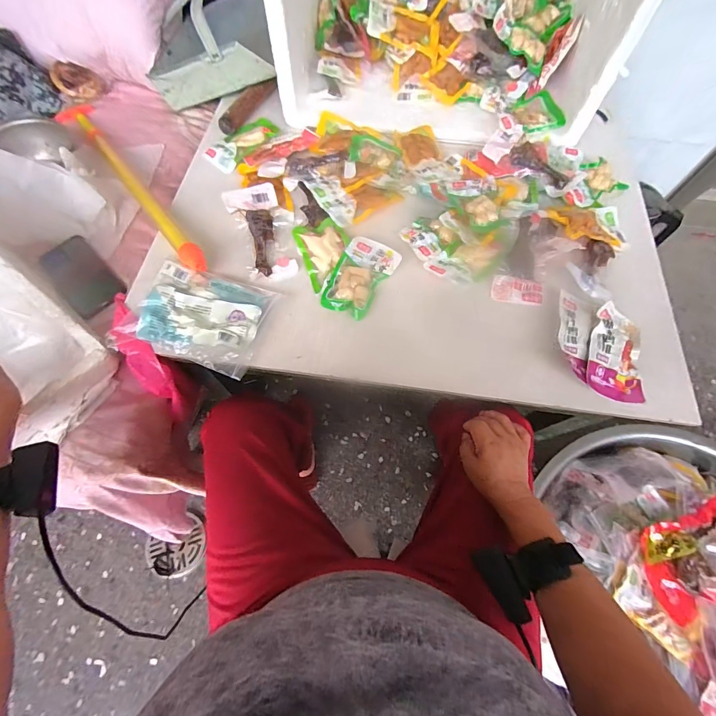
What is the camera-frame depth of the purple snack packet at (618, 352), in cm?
47.8
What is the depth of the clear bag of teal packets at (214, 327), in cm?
48.7
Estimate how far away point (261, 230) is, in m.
0.537
